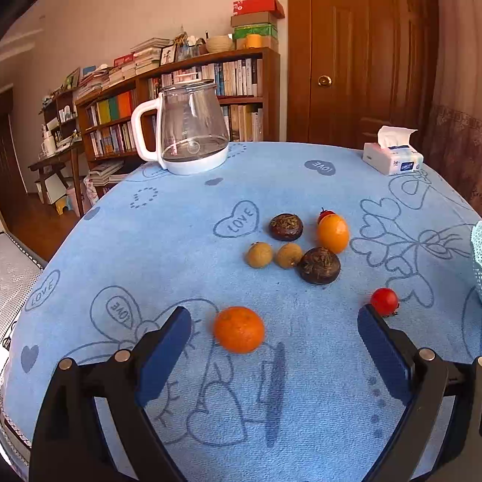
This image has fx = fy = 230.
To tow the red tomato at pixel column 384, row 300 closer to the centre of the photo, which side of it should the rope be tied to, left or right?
left
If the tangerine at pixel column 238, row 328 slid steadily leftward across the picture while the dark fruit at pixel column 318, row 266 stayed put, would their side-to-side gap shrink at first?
no
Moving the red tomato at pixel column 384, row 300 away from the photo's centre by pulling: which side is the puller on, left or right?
right
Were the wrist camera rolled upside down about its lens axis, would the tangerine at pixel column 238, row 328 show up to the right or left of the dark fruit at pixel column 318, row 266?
right
